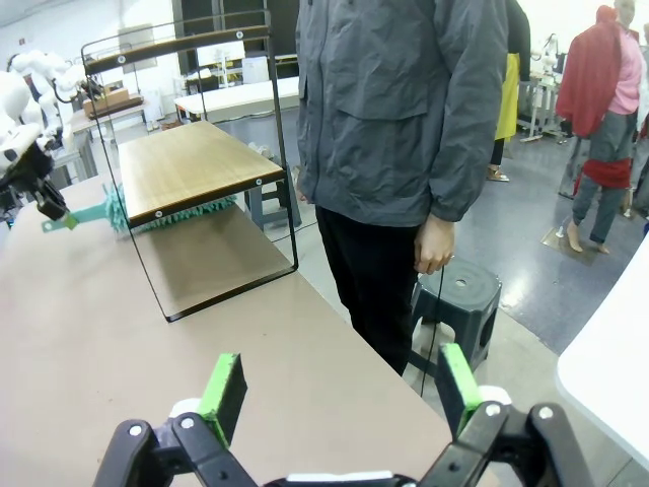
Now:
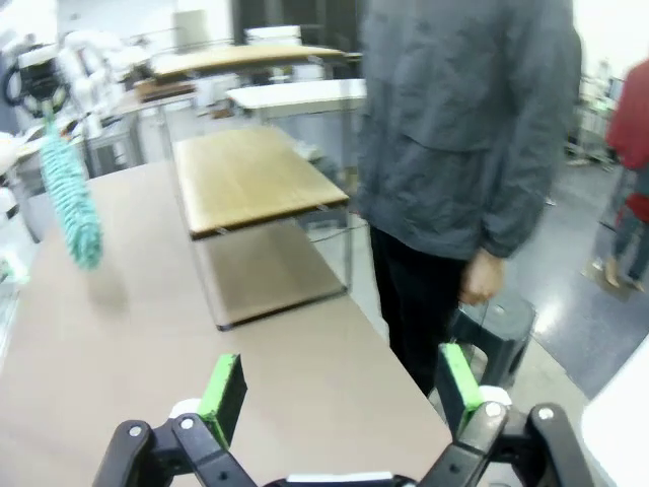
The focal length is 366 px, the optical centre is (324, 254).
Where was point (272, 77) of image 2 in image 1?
[219, 85]
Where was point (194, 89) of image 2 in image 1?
[142, 102]
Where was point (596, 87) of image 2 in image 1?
[544, 64]
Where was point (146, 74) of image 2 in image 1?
[94, 91]
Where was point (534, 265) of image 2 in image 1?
[496, 240]
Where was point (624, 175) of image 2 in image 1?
[577, 144]
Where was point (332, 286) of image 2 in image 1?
[281, 267]
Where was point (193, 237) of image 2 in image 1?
[131, 225]
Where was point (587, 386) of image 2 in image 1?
[562, 349]
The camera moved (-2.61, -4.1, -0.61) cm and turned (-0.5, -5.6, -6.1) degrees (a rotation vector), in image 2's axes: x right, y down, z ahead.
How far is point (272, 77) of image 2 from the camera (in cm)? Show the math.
Same point in image 1: (219, 85)
Lens distortion: too large to triangulate
Estimated depth ≈ 491.4 cm
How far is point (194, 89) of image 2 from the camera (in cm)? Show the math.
Same point in image 1: (142, 102)
Lens distortion: too large to triangulate
Estimated depth ≈ 208.1 cm
